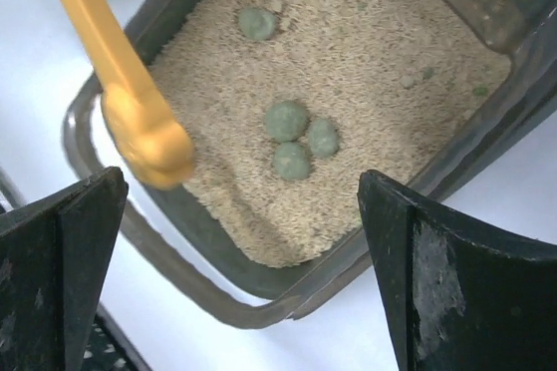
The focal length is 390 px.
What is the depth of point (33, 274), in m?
0.09
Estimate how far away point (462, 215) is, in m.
0.09
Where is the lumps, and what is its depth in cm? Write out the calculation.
Position in the image: (287, 122)
Edge pixels: (265, 121), (308, 121)
Apparent size = 308 - 265 = 43 px
Actual size: about 3.6 cm
Depth = focal length * actual size / apparent size = 390 * 3.6 / 43 = 32.7 cm
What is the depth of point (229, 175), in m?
0.36
